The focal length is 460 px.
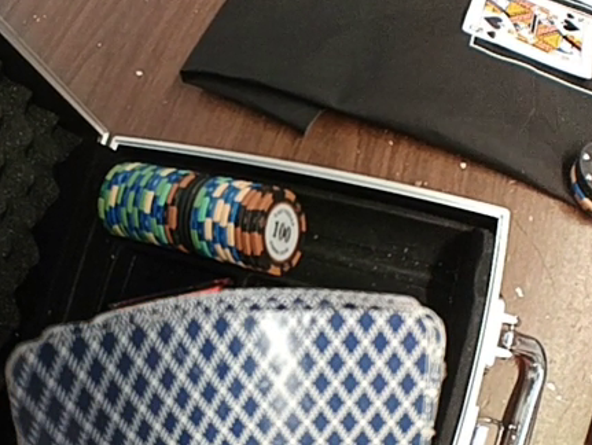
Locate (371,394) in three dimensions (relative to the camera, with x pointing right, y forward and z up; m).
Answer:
(0.011, 0.061, -0.024)

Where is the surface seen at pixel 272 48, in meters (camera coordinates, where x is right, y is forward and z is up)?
(-0.013, 0.257, 0.101)

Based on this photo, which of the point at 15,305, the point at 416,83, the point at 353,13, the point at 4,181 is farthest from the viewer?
the point at 353,13

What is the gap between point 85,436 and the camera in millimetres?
51

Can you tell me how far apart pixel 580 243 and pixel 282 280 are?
158 mm

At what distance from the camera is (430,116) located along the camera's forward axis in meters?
0.237

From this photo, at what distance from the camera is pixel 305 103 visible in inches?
9.75

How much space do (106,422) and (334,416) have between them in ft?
0.101

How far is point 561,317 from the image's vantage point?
0.204 metres

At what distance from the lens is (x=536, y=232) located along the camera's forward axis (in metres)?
0.219

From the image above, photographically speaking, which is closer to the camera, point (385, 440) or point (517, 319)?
point (385, 440)

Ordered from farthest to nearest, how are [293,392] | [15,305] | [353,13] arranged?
[353,13], [15,305], [293,392]

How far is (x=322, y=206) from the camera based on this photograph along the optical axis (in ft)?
0.723

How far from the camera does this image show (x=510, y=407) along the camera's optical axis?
19.3cm

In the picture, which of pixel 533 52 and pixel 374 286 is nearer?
pixel 374 286

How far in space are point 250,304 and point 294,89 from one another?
0.204 m

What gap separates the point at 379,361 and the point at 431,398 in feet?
0.037

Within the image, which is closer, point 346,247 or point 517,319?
point 517,319

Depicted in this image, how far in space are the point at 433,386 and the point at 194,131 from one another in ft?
0.763

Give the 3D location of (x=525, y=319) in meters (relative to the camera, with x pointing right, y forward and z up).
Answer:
(0.115, 0.207, -0.046)

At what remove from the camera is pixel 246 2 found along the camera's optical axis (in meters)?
0.274

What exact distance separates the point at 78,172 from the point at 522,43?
10.44 inches

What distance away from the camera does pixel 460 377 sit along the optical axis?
173mm
